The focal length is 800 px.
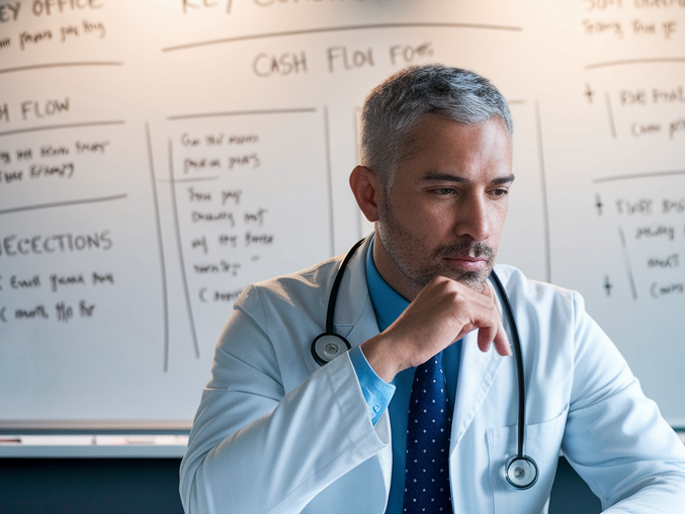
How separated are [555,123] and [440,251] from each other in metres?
1.32

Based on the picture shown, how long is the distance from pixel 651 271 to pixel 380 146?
1.38 metres

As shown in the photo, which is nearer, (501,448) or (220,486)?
(220,486)

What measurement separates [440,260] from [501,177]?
184mm

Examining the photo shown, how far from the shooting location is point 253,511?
1.16m

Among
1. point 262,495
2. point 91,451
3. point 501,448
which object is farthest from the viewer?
point 91,451

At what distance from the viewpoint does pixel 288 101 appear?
2632 millimetres

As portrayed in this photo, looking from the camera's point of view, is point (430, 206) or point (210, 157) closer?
point (430, 206)

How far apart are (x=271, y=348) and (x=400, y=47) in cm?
148

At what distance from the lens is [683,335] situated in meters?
2.51

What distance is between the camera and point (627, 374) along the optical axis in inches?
58.9

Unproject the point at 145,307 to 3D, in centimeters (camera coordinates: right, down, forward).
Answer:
(-63, 16, 261)

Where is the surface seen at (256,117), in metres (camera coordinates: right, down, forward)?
(-0.27, -0.44, 2.63)

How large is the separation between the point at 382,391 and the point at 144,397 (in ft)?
5.08

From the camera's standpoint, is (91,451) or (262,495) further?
(91,451)

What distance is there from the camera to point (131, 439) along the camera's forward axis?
2.55 meters

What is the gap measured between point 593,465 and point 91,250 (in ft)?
5.90

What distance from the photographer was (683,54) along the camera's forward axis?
2590 mm

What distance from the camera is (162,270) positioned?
8.59 feet

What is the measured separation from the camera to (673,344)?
2519 millimetres

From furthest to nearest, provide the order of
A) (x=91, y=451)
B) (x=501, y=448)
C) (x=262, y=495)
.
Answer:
(x=91, y=451) > (x=501, y=448) > (x=262, y=495)

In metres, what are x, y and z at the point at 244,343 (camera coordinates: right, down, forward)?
(-0.18, 0.16, 1.45)

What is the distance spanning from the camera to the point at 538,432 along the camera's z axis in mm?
1425
